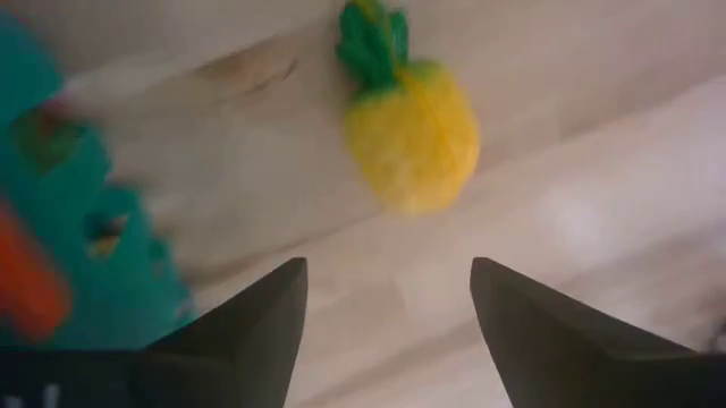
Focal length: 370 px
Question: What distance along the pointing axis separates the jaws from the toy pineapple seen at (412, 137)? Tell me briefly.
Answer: 2.7 cm ahead.

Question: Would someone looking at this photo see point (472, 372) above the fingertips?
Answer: No.

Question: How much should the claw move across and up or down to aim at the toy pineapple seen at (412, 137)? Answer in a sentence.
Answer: Adjust 0.7 cm to the right and 3.4 cm up.

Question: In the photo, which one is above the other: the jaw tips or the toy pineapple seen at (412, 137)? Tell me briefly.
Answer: In the photo, the toy pineapple seen at (412, 137) is above the jaw tips.

